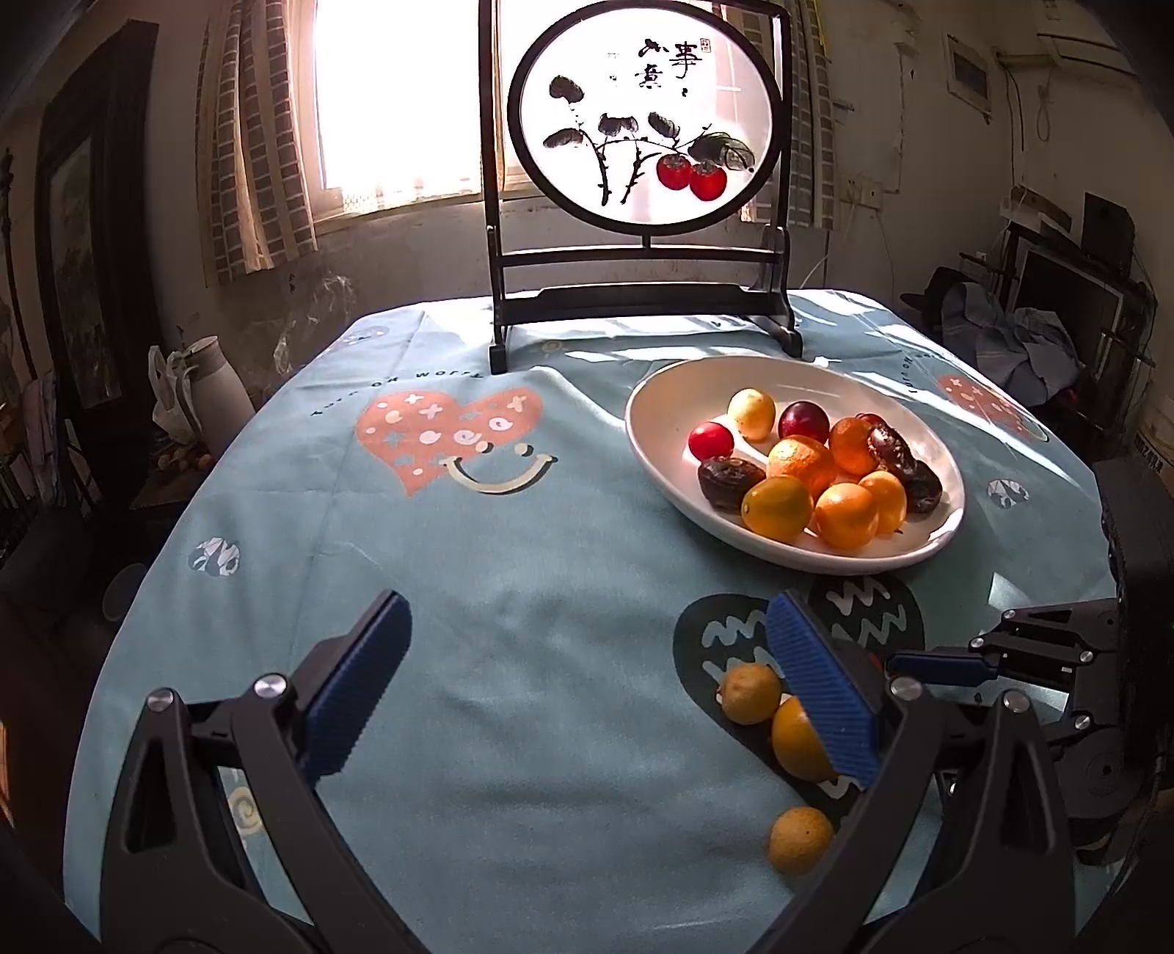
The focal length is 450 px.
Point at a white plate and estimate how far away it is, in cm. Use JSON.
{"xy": [682, 395], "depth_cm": 36.0}
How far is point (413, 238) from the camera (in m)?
0.942
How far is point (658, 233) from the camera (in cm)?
45.4
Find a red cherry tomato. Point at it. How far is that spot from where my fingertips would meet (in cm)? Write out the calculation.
Where the fingertips would meet: pixel (586, 583), depth ≈ 13.1 cm
Red cherry tomato: pixel (711, 439), depth ≈ 28.5 cm
Forward = object depth − fingertip depth = 28.5 − 13.1 = 15.4 cm
Right of the fingertips ≈ 8.0 cm
Down from the fingertips ≈ -5.2 cm
Total distance = √(forward² + right² + down²) = √(15.4² + 8.0² + (-5.2)²) = 18.1 cm
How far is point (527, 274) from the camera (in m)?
1.023
